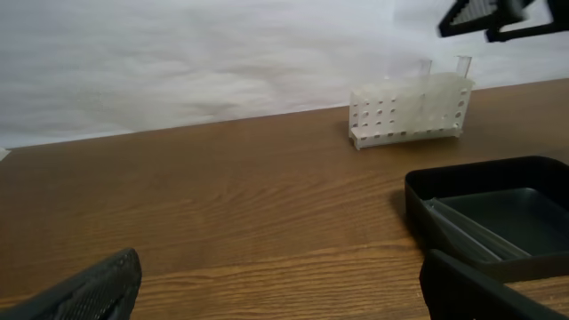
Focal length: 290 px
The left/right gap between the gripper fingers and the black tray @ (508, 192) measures 275 millimeters right.
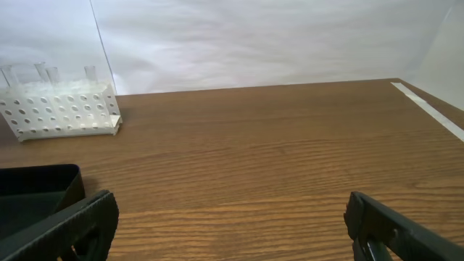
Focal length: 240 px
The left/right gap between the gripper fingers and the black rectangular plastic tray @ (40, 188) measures 274 millimeters left.
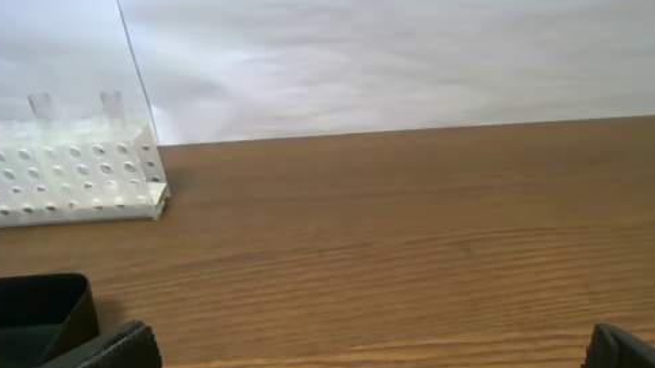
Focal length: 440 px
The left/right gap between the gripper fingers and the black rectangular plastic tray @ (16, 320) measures 275 millimeters left.
